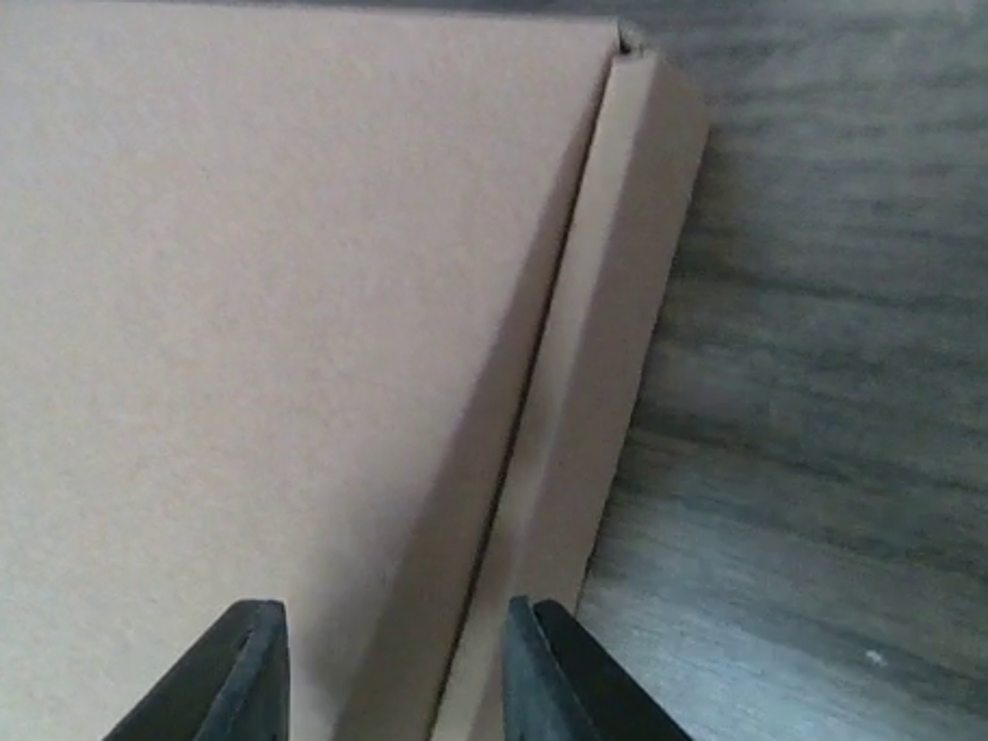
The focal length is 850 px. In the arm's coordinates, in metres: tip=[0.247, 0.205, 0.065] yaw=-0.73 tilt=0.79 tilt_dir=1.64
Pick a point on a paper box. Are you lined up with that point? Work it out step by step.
Paper box: at (176, 310)
Where the gripper would land if lowered straight down: (458, 625)
Error right in the image ≈ -0.047 m
Error up in the image ≈ 0.042 m
Image right, in the arm's axes = (cos(yaw), sin(yaw)) = (cos(-0.73), sin(-0.73)) = (0.745, -0.667)
Image up, in the arm's axes = (-sin(yaw), cos(yaw)) = (0.667, 0.745)
Move = error right * image right + error up * image up = -0.047 * (0.745, -0.667) + 0.042 * (0.667, 0.745) = (-0.007, 0.063) m
Goal = tip + move = (0.247, 0.205) + (-0.007, 0.063) = (0.240, 0.268) m
Length of the move = sqrt((-0.007)^2 + 0.063^2) = 0.063 m
Lined up (within 0.02 m)? 0.063 >= 0.02, so no
